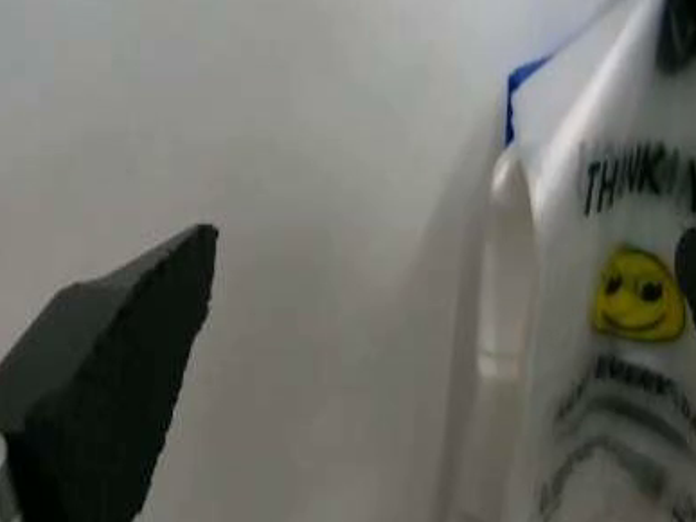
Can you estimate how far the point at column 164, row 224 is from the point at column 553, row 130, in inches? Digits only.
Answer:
11.6
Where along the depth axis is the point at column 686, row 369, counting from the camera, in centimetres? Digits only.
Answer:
45.1
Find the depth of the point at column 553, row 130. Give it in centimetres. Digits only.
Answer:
37.8
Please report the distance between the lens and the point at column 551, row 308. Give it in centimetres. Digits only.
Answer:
38.4
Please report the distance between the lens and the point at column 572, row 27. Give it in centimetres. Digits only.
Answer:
44.1
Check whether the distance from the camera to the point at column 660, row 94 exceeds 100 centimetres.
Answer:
no
